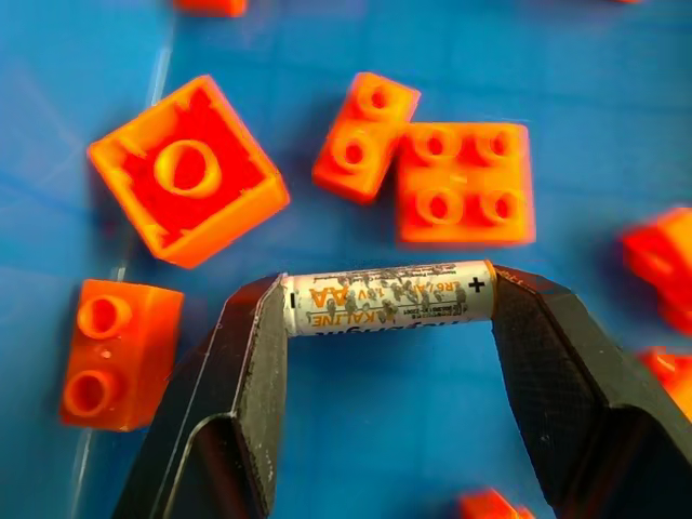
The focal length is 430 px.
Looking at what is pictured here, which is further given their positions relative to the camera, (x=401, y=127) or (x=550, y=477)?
(x=401, y=127)

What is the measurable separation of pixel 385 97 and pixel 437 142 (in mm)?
18

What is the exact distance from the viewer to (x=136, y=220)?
0.306 ft

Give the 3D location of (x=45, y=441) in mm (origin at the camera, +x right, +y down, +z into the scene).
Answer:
(-62, 38, 88)

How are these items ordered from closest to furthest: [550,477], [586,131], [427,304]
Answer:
[550,477], [427,304], [586,131]

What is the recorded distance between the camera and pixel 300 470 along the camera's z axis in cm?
10.1

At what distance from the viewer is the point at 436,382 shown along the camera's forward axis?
0.103 meters

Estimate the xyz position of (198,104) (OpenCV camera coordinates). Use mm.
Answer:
(-34, -37, 101)

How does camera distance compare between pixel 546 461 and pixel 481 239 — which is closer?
pixel 546 461

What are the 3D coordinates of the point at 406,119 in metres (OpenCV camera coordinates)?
(0.017, -0.036, 0.110)

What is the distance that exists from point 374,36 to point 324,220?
0.060 metres

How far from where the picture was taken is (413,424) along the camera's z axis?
0.102 meters

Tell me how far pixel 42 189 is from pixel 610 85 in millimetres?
148

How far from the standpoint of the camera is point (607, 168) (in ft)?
0.380

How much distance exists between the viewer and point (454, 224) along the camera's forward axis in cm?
10.1

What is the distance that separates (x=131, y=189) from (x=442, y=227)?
0.073 meters

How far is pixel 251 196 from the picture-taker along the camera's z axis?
3.60 inches

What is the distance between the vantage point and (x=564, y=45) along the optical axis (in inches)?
4.92

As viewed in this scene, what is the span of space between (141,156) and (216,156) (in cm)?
1.8

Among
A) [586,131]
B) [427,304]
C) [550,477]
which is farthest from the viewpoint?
[586,131]

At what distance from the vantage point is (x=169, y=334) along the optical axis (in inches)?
3.95

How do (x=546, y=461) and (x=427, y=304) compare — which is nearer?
(x=546, y=461)
